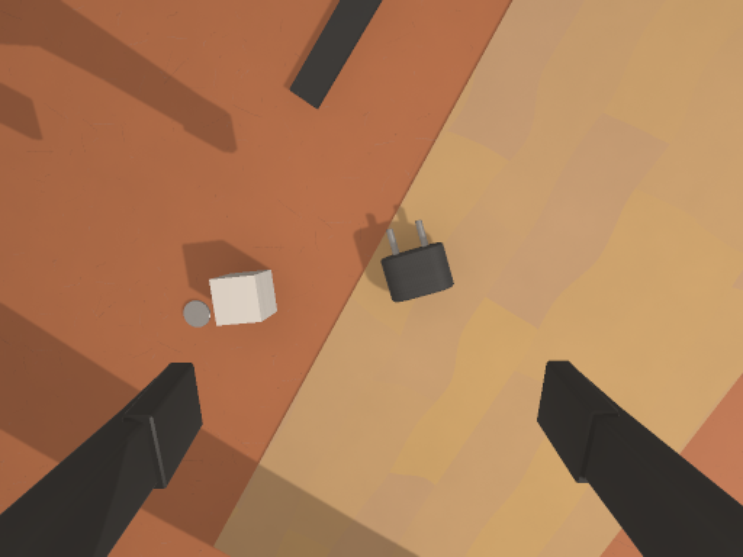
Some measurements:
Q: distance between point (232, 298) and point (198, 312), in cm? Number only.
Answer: 5
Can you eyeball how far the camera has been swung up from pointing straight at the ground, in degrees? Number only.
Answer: 10
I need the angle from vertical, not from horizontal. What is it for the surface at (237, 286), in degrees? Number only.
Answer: 90
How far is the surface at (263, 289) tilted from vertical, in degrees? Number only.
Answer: 1
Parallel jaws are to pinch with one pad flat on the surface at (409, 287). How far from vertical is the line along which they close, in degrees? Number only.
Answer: 1
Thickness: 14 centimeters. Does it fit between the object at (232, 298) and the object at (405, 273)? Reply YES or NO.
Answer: NO
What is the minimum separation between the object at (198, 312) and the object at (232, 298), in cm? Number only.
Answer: 2
